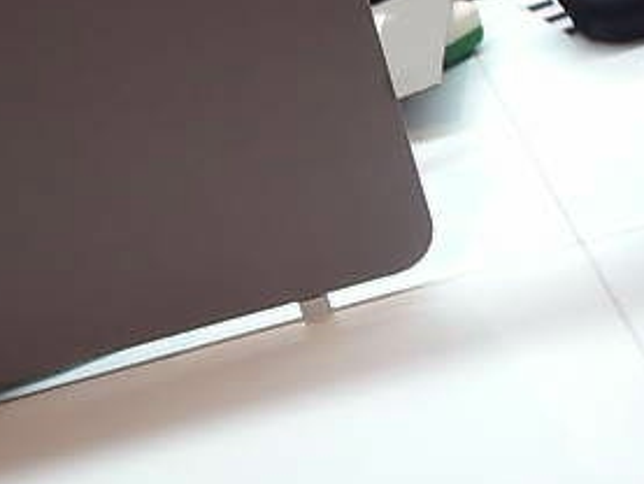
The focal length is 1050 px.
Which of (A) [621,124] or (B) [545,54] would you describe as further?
(B) [545,54]

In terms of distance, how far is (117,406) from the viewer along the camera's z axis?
783mm

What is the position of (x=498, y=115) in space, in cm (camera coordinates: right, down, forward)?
(17.7, -12.7, 106.3)

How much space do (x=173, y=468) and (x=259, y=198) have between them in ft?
0.652

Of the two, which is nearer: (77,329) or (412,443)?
(412,443)

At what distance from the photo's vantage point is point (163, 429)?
736mm

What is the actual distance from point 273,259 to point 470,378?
0.587ft

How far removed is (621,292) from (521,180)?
0.707 ft

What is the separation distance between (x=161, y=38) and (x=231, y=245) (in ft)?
0.532

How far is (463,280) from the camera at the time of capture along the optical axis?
2.629 feet

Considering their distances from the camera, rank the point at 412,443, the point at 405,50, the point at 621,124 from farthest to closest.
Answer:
the point at 405,50
the point at 621,124
the point at 412,443

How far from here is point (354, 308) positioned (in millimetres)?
808

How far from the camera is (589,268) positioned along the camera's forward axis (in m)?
0.764

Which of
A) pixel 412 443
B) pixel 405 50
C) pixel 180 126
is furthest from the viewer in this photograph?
pixel 405 50

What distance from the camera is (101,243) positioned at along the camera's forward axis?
767mm

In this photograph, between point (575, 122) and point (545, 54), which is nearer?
point (575, 122)

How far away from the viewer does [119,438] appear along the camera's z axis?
2.440 feet

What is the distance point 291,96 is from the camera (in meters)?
0.729

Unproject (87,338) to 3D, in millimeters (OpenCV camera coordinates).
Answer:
(-179, 74, 801)

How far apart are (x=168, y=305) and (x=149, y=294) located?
0.017m

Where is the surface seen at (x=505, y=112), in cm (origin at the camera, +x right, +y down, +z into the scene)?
(18.3, -12.9, 106.3)

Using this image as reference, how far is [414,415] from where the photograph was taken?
2.205 feet

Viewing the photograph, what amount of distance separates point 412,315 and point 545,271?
0.101 m
